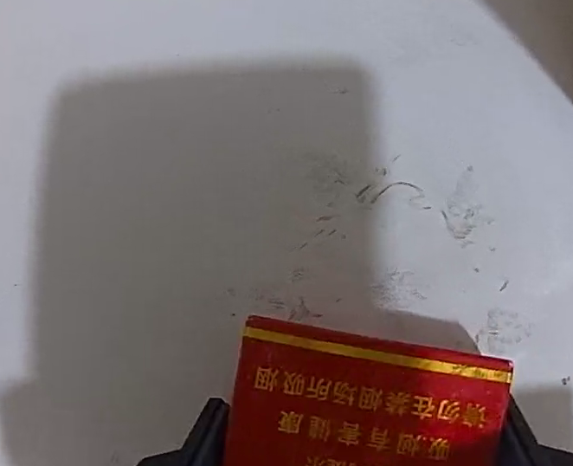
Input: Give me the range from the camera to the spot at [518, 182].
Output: About 13.1 cm from the camera.
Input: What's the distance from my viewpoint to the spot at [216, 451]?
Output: Depth: 9.9 cm.
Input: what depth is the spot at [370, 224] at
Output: Roughly 13.3 cm from the viewpoint.
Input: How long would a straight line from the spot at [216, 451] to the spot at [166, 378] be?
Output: It comes to 3.6 cm.
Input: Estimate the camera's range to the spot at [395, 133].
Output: 13.8 cm.
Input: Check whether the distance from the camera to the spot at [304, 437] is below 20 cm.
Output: Yep
